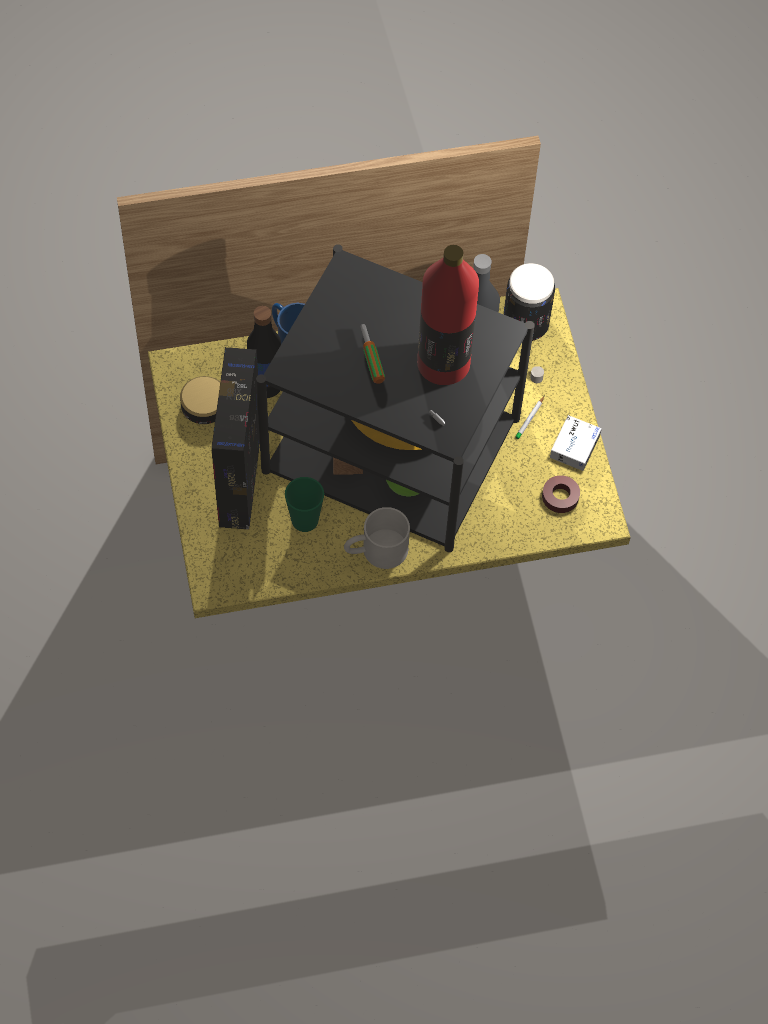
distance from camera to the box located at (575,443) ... 3.74 meters
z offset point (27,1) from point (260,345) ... 1.63 meters
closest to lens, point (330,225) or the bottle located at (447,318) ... the bottle located at (447,318)
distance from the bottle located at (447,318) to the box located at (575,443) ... 0.54 meters
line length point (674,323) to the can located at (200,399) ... 1.52 meters
